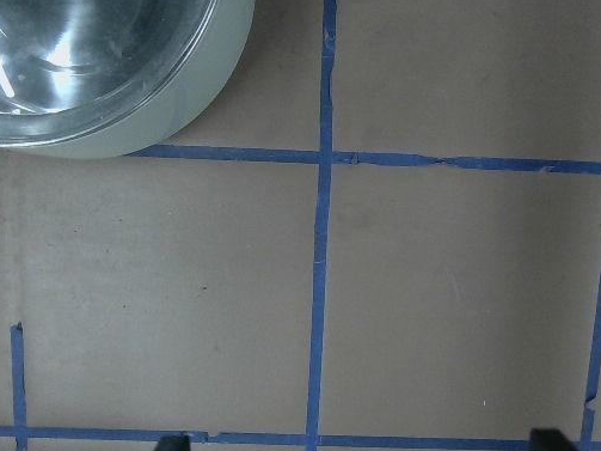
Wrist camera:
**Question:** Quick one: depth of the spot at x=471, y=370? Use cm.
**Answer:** 45.3 centimeters.

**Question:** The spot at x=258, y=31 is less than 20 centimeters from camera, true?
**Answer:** Nope.

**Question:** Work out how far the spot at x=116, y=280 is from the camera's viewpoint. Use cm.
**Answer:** 44.8 centimeters.

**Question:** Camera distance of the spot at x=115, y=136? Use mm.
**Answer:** 355 millimeters.

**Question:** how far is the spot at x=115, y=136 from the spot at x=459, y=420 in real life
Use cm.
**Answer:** 34.7 centimeters.

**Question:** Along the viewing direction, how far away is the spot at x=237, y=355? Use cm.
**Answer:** 45.3 centimeters.

